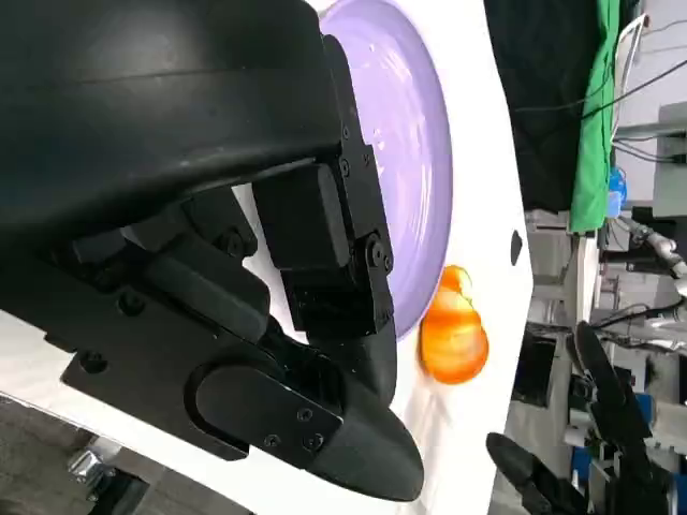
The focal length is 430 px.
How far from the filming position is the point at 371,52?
0.840 ft

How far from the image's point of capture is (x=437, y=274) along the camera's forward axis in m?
0.322

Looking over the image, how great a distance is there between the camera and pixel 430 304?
32.3 cm

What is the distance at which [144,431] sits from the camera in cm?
16.1

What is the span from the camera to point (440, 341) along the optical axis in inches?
13.77

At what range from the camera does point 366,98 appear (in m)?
0.256

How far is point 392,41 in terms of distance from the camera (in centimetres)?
27.1

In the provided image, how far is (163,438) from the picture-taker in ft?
0.556

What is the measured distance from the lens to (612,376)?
0.288 meters
